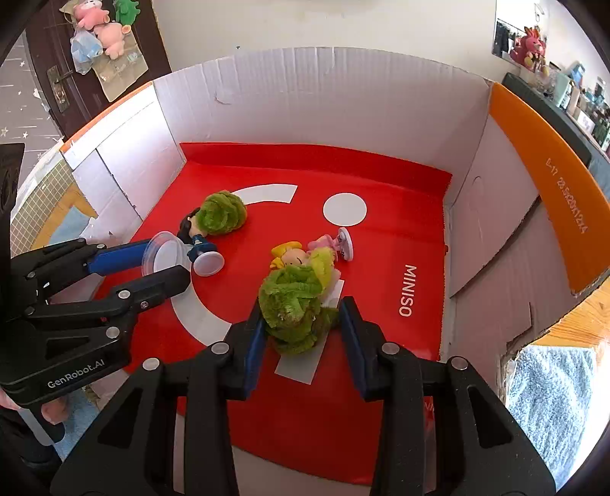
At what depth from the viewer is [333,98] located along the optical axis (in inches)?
5.46

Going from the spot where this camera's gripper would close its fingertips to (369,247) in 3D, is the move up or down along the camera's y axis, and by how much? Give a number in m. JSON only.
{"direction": "up", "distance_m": 0.034}

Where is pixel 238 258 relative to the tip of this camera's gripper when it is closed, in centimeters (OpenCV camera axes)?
(-4.5, -2.7, 2.7)

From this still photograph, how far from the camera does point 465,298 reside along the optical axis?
11.0 cm

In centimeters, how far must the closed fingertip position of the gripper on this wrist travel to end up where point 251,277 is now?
4.1

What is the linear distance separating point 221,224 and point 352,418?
140mm

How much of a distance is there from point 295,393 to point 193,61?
1592 millimetres

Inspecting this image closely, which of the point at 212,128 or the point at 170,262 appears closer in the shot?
the point at 170,262

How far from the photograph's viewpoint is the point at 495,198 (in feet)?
0.303

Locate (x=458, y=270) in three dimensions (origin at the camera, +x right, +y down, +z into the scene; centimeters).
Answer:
(9.7, 1.6, 12.3)

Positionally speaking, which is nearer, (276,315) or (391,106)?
(276,315)

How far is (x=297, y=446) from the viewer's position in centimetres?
8.3

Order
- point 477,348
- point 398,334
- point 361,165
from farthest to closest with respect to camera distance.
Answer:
1. point 361,165
2. point 398,334
3. point 477,348

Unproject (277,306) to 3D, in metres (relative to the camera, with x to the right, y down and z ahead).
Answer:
(-0.011, 0.027, 0.098)

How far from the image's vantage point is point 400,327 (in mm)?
117

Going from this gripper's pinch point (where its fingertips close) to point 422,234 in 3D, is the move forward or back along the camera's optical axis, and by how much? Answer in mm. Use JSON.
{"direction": "forward", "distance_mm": 20}

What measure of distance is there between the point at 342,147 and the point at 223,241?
0.113m

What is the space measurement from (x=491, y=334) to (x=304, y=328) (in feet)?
0.283

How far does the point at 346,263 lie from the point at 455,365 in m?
0.092

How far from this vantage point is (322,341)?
11.8 centimetres

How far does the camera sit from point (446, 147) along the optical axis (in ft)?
0.429

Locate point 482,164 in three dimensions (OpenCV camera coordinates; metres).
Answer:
(0.113, -0.050, 0.111)

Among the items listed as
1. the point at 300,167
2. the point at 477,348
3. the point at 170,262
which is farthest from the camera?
the point at 300,167

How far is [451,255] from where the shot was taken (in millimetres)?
136

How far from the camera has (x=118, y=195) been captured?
0.161 metres

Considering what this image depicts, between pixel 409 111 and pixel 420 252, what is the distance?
9.4cm

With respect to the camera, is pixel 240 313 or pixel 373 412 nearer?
pixel 373 412
